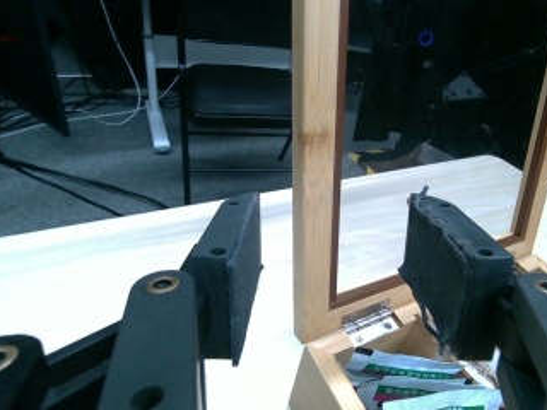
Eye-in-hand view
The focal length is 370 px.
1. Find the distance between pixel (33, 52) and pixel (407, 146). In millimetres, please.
1517 mm
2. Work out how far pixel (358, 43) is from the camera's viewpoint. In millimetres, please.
178 mm
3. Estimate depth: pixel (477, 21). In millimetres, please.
208 mm
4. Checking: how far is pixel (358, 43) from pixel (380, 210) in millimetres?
96 mm
